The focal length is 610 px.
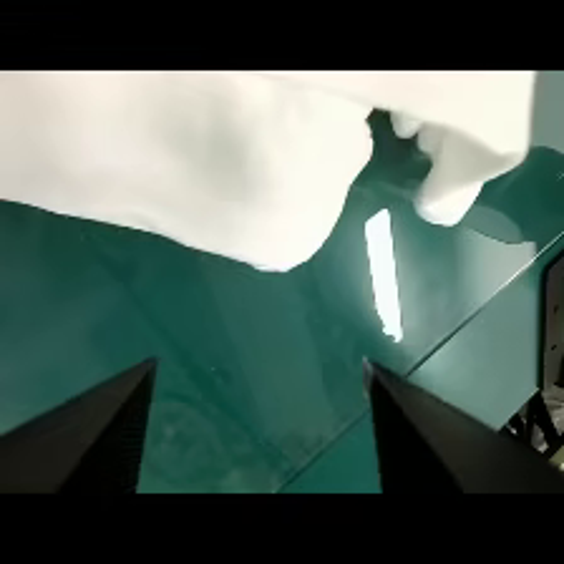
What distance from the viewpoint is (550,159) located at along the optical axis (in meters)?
0.43

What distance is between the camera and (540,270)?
48.4 centimetres

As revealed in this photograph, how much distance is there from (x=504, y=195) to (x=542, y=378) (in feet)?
0.78

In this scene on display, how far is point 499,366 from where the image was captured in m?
0.51

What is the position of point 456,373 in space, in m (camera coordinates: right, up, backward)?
(0.149, -0.064, -0.466)

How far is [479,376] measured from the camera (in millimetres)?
489

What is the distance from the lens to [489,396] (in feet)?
1.69

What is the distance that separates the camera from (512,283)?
0.46 m

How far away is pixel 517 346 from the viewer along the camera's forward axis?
511mm

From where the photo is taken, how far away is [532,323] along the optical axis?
51.2 cm

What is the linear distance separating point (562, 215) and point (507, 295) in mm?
75

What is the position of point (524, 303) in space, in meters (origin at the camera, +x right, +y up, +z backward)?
(0.213, -0.010, -0.491)

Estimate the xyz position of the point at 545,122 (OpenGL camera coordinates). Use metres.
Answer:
(0.192, 0.115, -0.412)

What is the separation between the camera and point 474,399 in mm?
498
